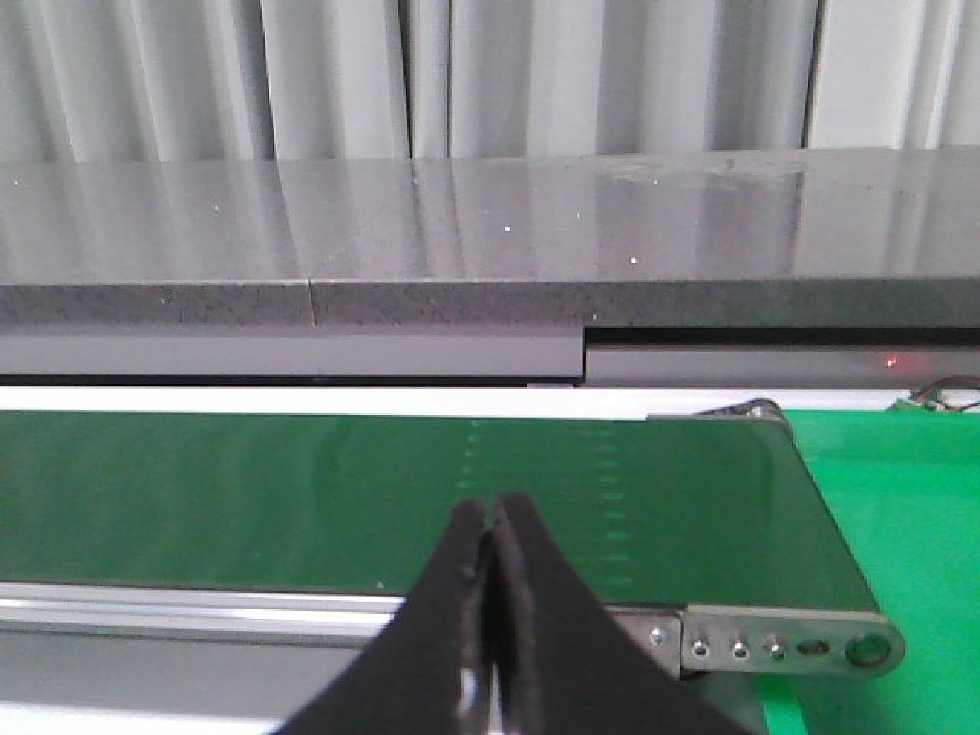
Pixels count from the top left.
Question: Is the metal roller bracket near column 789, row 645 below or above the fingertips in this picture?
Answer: The metal roller bracket near column 789, row 645 appears below the fingertips in the picture.

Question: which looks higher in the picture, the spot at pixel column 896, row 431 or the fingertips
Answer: In the picture, the spot at pixel column 896, row 431 appears higher than the fingertips.

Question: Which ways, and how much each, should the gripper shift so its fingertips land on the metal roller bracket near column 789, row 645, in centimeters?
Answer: The move is 11.3 centimetres to the right, 13.6 centimetres down and 13.1 centimetres forward.

